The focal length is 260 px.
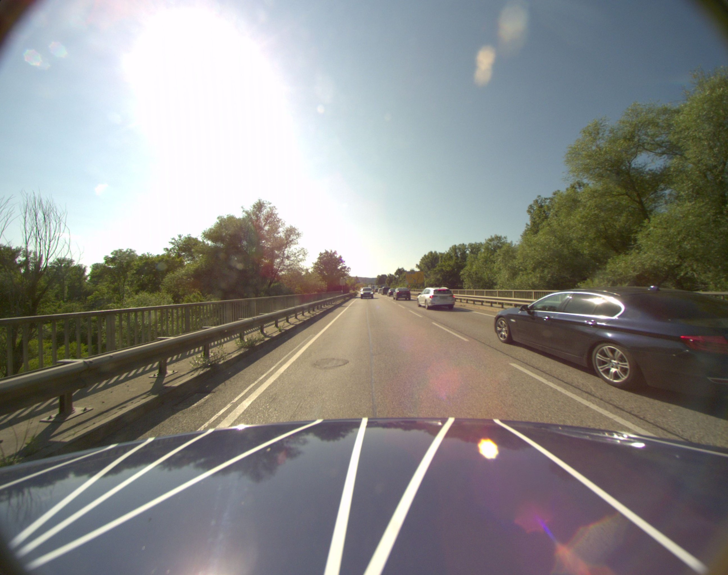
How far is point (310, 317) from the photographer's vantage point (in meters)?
13.8

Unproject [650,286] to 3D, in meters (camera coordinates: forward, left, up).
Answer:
(16.58, -18.46, 0.23)

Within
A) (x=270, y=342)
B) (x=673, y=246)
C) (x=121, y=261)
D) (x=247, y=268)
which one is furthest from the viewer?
(x=121, y=261)

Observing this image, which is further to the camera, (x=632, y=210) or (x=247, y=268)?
(x=247, y=268)

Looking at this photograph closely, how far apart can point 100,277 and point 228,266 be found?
51.1 meters

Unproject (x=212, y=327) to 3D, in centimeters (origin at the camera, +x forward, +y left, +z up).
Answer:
(740, 443, -108)

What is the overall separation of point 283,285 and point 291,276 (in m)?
1.50

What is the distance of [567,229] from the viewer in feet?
67.4

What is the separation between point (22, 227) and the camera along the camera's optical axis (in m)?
13.6

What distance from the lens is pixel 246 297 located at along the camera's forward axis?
30.6 meters

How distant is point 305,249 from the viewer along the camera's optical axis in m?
35.6

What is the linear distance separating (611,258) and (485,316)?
11731mm

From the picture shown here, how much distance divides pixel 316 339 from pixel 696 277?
18.9m

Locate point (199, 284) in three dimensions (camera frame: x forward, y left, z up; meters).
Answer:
(28.97, 18.82, 0.69)

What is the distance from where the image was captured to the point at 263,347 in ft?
22.7

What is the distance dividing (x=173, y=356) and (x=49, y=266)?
18188mm

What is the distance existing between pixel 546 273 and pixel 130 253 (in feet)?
264

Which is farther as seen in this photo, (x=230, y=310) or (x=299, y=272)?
(x=299, y=272)

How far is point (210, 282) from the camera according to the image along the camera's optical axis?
2957cm

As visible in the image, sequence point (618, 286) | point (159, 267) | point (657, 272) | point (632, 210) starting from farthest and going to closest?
point (159, 267), point (632, 210), point (657, 272), point (618, 286)

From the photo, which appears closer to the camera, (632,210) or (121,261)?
(632,210)

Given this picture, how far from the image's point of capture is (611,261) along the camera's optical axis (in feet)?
56.4

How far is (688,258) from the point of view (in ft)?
44.7
